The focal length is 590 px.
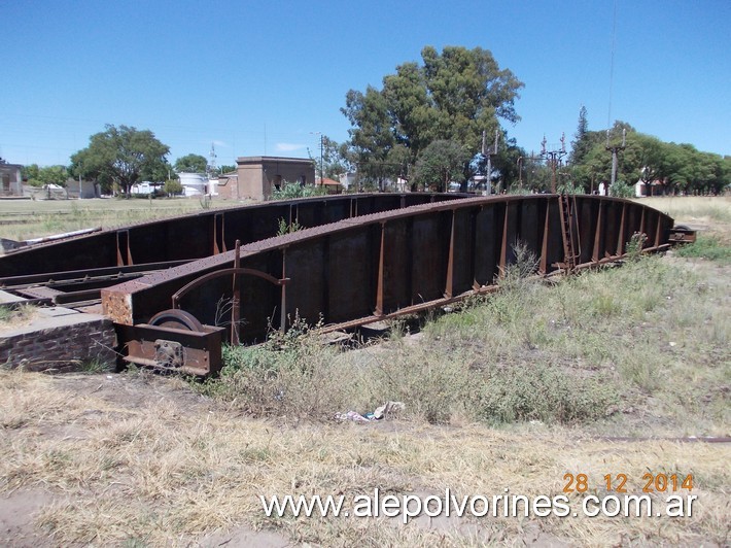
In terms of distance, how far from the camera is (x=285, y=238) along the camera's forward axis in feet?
24.4

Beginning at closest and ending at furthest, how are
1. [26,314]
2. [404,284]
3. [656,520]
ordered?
[656,520] → [26,314] → [404,284]

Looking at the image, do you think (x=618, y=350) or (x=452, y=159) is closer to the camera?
(x=618, y=350)

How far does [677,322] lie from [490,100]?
55354mm

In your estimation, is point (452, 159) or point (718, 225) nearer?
point (718, 225)

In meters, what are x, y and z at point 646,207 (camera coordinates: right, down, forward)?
(8.36, -1.98, 17.52)

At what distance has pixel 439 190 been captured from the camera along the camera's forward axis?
162 ft

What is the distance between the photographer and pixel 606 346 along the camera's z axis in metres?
7.87

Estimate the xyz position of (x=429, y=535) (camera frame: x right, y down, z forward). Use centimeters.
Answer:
(31, 128, 287)

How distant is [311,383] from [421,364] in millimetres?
1408

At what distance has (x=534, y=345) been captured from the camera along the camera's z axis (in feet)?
27.2

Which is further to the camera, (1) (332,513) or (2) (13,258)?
(2) (13,258)

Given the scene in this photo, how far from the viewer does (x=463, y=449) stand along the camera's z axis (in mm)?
3986

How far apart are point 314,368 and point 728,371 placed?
194 inches

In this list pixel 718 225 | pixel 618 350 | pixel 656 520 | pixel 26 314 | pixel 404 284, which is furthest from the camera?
pixel 718 225

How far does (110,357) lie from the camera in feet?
19.0

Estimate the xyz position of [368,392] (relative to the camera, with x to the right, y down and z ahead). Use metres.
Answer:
(0.02, 1.13, 5.61)

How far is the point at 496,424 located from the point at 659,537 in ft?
7.17

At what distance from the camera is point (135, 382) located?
214 inches

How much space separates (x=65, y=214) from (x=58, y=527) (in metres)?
29.9

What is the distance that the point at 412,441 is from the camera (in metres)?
4.15

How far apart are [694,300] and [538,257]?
303 cm

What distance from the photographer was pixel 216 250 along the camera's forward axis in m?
10.7
